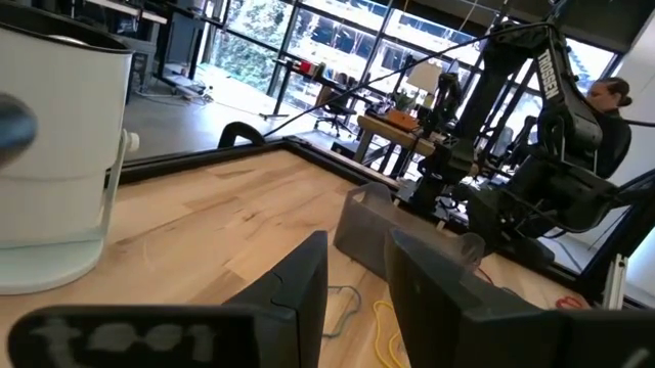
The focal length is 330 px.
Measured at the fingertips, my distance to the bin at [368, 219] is 340 millimeters.
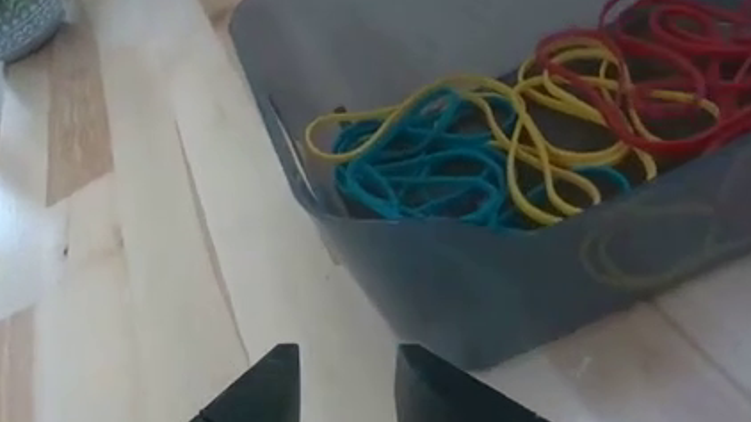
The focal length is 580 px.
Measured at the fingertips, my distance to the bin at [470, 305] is 51 millimeters.
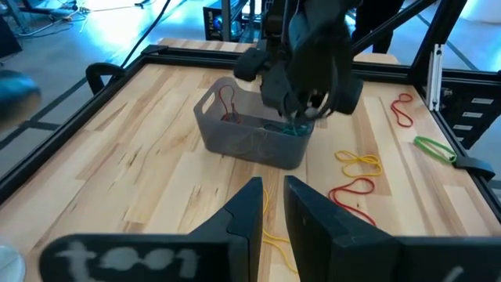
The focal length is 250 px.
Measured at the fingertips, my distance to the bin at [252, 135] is 286 millimeters.
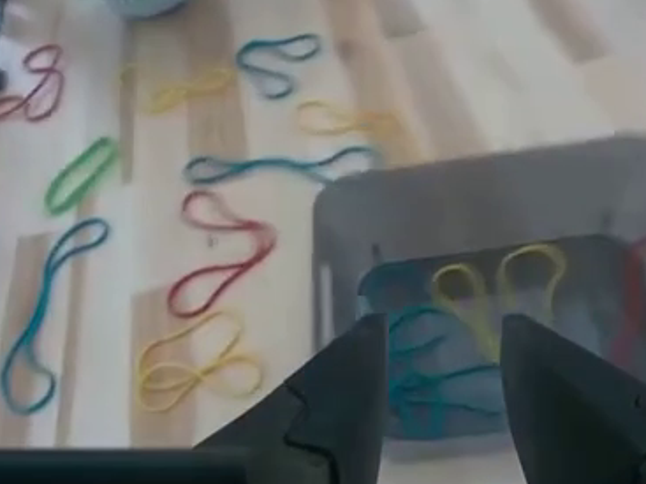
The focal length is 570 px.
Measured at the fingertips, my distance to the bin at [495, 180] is 218 millimeters.
